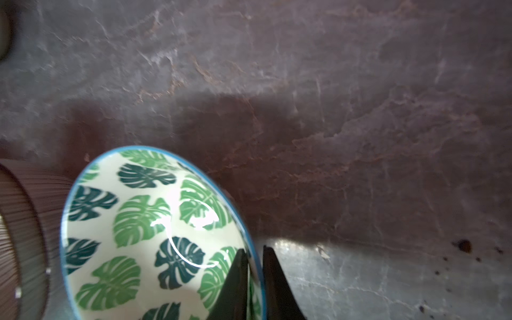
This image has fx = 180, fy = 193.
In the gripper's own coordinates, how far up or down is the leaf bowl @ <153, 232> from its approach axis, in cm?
2.1 centimetres down.

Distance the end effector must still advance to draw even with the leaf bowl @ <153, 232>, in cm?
3.5 centimetres.

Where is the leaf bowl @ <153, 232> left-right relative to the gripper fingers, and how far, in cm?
7.7 centimetres to the left.

